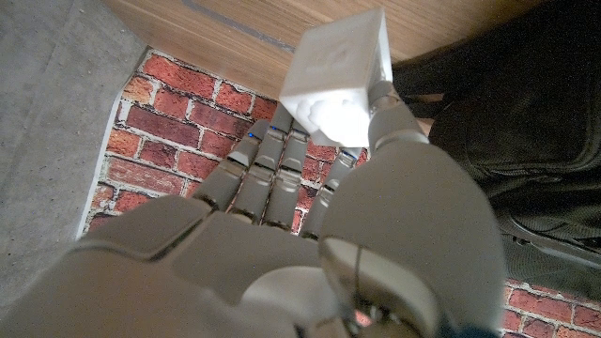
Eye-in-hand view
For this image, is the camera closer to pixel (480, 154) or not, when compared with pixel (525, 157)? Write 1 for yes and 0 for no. 0
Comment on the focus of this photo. The brick pattern is fairly clear, while the closest parts of the robotic hand look soft and blurry.
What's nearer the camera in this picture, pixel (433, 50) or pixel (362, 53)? Pixel (362, 53)
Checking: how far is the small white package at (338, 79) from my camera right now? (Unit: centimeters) 10.3 centimeters
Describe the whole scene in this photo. A grey robotic hand with jointed fingers reaches across the view, with a small white box-like item at its fingertips. Behind it are a red brick-patterned surface, a wood-grain surface and a plain grey area. Something black, which looks like fabric or a bag, is on the right.
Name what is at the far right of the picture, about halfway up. A black, fabric-like item, possibly a bag
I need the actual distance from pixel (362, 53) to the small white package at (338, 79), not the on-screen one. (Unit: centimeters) 1.6 centimeters
